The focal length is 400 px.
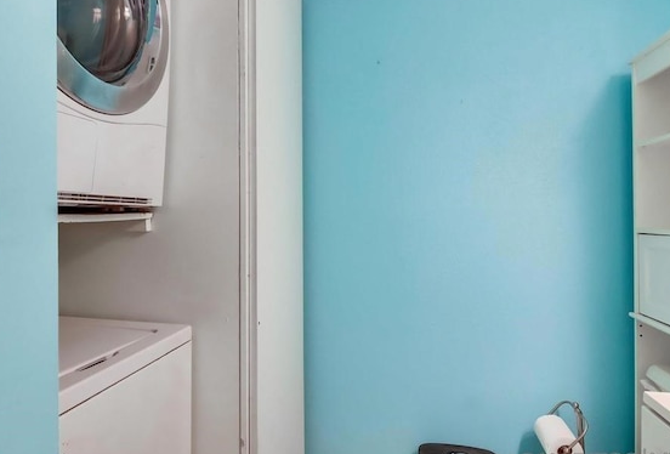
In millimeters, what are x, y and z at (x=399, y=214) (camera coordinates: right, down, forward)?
(258, -52, 1623)

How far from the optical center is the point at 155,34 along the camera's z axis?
1.00m

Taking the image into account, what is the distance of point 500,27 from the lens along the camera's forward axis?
1534 millimetres

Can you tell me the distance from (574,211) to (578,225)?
50 millimetres

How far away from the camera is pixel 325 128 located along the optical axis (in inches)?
65.0

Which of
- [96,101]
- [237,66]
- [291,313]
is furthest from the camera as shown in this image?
[291,313]

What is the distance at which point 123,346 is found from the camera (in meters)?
0.92

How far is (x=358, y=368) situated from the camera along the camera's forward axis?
165 centimetres

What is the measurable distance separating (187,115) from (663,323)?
5.05 feet

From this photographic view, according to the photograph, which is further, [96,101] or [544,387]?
[544,387]

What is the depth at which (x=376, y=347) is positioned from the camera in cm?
164

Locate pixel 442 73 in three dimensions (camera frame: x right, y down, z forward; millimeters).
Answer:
(418, -602, 1573)

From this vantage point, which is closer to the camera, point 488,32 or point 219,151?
point 219,151

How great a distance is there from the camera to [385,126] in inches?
63.7

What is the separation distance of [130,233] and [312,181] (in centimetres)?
76

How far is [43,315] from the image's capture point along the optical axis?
1.70 feet

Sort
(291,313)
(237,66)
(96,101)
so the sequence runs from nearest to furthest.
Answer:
1. (96,101)
2. (237,66)
3. (291,313)

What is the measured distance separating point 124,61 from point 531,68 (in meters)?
1.39

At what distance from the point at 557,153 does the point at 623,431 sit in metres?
1.03

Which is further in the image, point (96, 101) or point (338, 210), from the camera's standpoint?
point (338, 210)

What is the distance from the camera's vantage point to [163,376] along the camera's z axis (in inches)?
38.6

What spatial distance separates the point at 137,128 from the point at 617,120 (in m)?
1.60

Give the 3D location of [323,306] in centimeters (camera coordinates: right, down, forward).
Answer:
(-5, 33, 168)
